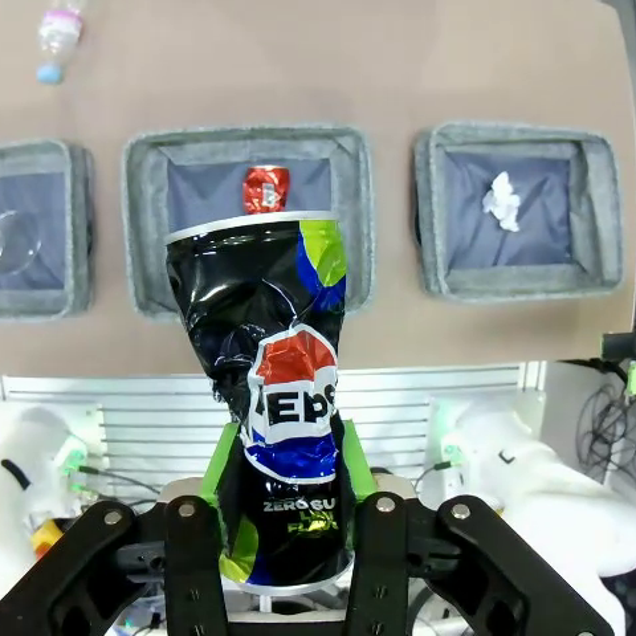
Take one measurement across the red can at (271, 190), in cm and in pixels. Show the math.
Actual size ≈ 5.3 cm
Opposite edges: (244, 190), (288, 190)
Size in the image = 288 − 244 = 44 px
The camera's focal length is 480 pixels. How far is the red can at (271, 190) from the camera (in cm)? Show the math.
Depth = focal length × actual size ÷ size in the image = 480 × 5.3 ÷ 44 = 57.8 cm
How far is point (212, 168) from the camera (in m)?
0.584
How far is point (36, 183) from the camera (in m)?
0.588
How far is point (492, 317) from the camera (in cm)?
62.7
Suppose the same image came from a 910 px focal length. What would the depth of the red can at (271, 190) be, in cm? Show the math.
Depth = focal length × actual size ÷ size in the image = 910 × 5.3 ÷ 44 = 109.6 cm
